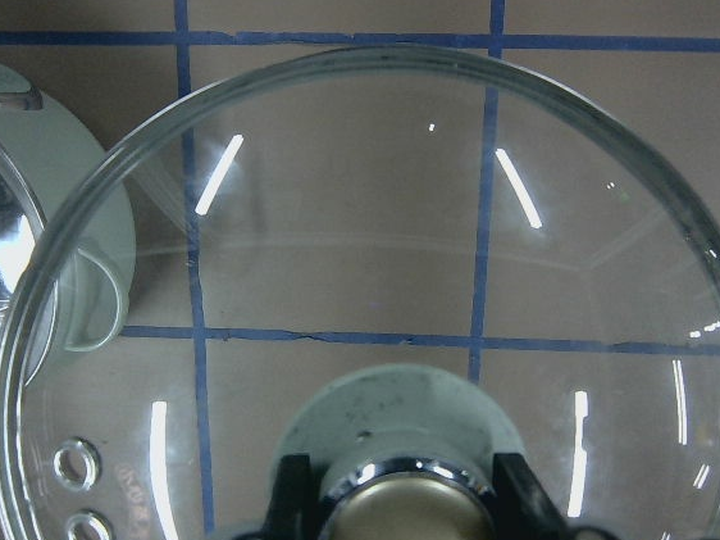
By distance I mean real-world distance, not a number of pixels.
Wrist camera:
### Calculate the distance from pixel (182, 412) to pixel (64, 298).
approx 0.189 m

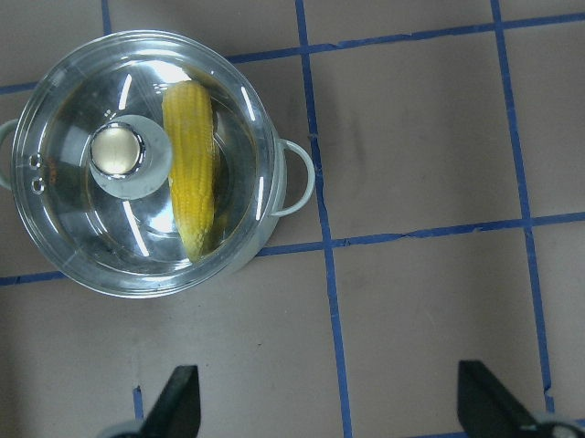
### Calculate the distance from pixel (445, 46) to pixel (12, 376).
approx 0.651 m

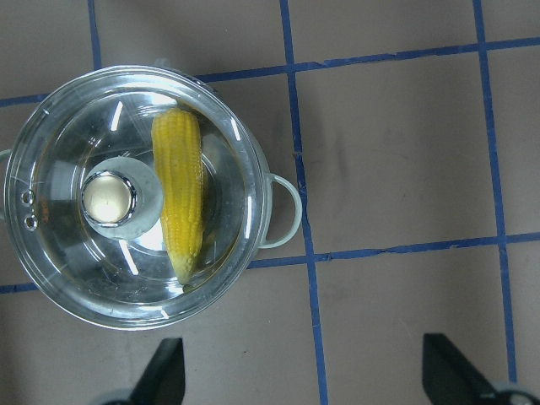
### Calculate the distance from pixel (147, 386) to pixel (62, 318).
approx 0.456 m

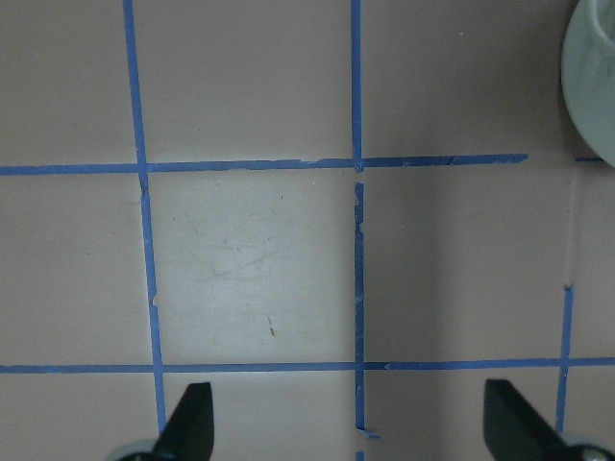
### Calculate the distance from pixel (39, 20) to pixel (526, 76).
approx 0.502 m

